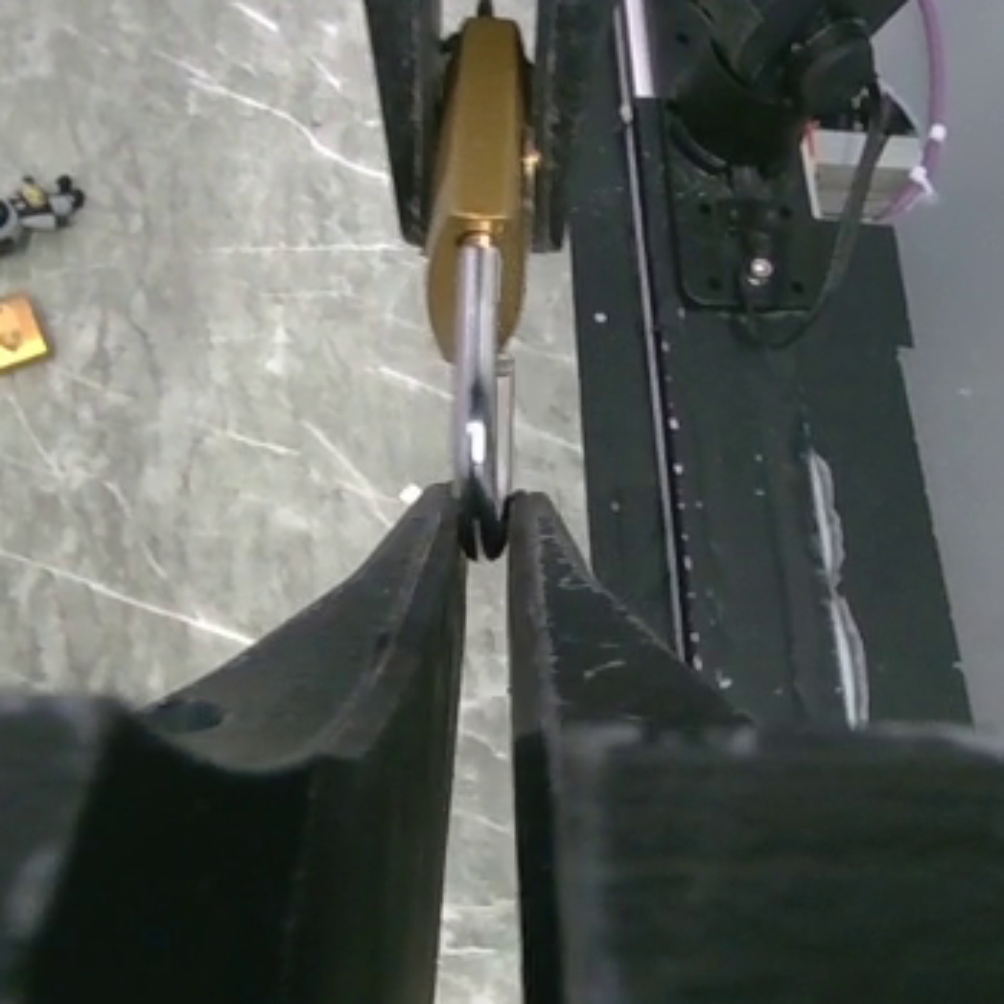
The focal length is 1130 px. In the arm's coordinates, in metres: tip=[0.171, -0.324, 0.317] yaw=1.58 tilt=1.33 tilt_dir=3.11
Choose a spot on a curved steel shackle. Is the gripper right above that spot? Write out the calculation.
Curved steel shackle: at (478, 389)
Where the gripper would land: (489, 514)
Error right in the picture ≈ -0.004 m
Error up in the picture ≈ 0.007 m
Picture right, in the arm's axes = (cos(yaw), sin(yaw)) = (cos(1.58), sin(1.58)) = (-0.009, 1.000)
Picture up, in the arm's axes = (-sin(yaw), cos(yaw)) = (-1.000, -0.009)
Move = error right × picture right + error up × picture up = -0.004 × (-0.009, 1.000) + 0.007 × (-1.000, -0.009) = (-0.007, -0.004) m
Target = tip + move = (0.171, -0.324) + (-0.007, -0.004) = (0.164, -0.328) m
Length of the move = √((-0.007)² + (-0.004)²) = 0.008 m
Lined up (within 0.02 m)? 0.008 < 0.02, so yes
